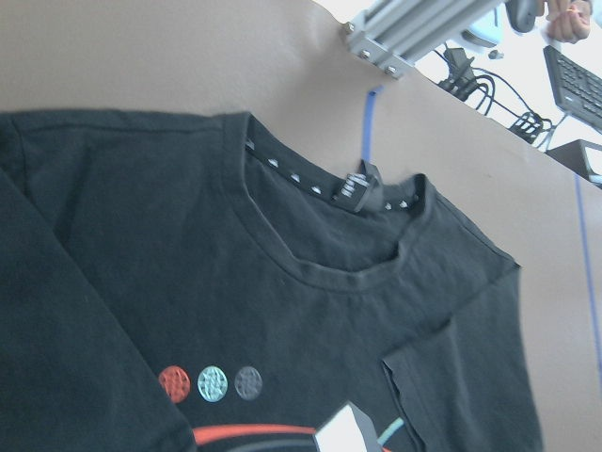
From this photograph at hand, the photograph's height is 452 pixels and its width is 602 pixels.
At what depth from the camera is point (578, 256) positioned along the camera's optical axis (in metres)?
0.57

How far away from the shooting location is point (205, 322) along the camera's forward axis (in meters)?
0.26

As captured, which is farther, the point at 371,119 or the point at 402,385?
the point at 371,119

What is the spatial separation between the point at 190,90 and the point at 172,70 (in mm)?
17

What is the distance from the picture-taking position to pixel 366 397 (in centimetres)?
31.6

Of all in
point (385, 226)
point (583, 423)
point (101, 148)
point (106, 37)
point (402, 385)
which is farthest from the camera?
point (583, 423)

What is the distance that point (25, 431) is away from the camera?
19.6cm

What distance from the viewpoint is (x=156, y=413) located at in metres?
0.23

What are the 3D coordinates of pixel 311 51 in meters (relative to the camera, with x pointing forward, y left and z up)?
(0.371, -0.009, 0.150)

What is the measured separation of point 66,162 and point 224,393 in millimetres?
157

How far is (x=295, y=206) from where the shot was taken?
318mm

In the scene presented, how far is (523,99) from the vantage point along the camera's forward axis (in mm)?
822

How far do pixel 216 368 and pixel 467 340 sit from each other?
0.24 meters

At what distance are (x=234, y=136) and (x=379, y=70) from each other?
193mm

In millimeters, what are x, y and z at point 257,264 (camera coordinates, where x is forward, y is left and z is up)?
(288, 29, -23)

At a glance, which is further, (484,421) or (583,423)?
(583,423)

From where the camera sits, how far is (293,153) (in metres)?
0.33

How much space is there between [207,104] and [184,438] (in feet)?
0.68

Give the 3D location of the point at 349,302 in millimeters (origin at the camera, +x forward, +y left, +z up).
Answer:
(325, -36, -55)

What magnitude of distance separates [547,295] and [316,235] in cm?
33.3

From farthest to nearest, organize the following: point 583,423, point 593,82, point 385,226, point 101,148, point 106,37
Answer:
point 593,82 → point 583,423 → point 385,226 → point 106,37 → point 101,148

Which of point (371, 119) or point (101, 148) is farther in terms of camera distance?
point (371, 119)

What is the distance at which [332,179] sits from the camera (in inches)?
13.59
